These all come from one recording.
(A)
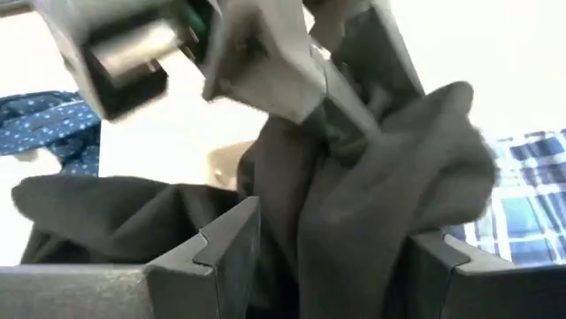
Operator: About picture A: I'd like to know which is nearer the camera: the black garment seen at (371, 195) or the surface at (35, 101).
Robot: The black garment seen at (371, 195)
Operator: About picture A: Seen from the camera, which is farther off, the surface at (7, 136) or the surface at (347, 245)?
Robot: The surface at (7, 136)
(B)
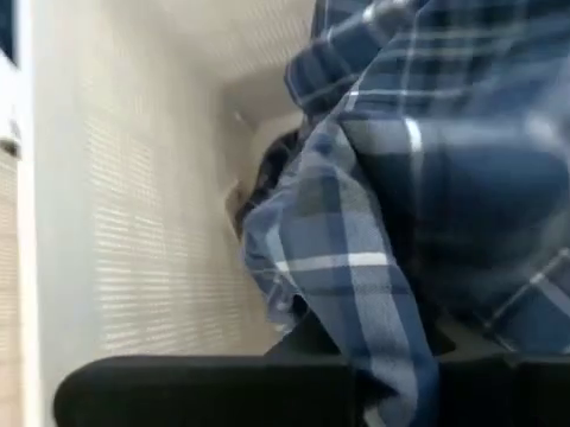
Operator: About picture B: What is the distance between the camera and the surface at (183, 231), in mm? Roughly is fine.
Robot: 245 millimeters
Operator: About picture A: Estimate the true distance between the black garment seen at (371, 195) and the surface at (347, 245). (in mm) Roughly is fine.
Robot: 17 millimeters
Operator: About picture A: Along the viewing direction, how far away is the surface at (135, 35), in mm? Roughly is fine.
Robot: 91 millimeters
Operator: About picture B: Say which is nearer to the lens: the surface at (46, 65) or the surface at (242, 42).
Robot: The surface at (46, 65)
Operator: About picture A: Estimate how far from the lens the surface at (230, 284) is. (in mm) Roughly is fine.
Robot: 69 millimeters
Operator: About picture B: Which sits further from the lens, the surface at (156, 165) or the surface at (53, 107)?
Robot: The surface at (156, 165)
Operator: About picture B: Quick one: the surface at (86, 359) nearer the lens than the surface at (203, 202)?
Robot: Yes
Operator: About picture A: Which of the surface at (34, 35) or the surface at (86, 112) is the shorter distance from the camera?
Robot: The surface at (86, 112)
